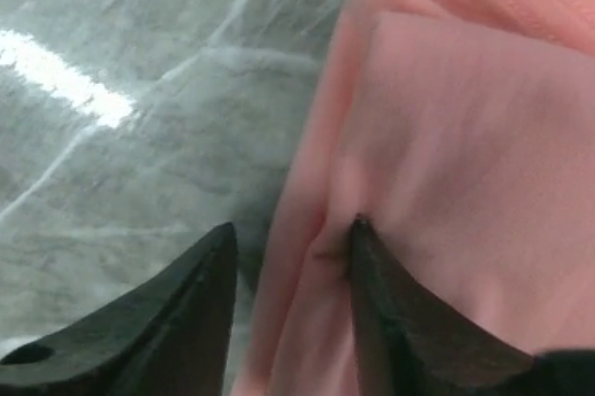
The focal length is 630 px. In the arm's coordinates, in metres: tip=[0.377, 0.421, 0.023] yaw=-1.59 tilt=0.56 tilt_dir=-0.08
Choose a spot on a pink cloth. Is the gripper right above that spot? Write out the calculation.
Pink cloth: pixel (584, 203)
Spot straight below the gripper: (290, 242)
Offset right in the image ≈ 0.066 m
Offset up in the image ≈ 0.012 m
Image right, in the arm's axes = (cos(yaw), sin(yaw)) = (cos(-1.59), sin(-1.59)) = (-0.019, -1.000)
Image up, in the arm's axes = (-sin(yaw), cos(yaw)) = (1.000, -0.019)
Move = offset right × image right + offset up × image up = 0.066 × (-0.019, -1.000) + 0.012 × (1.000, -0.019) = (0.011, -0.066) m
New position = tip + move = (0.377, 0.421) + (0.011, -0.066) = (0.388, 0.355) m
Distance to move = √(0.011² + (-0.066)²) = 0.067 m
Lined up (within 0.02 m)? 0.067 ≥ 0.02, so no
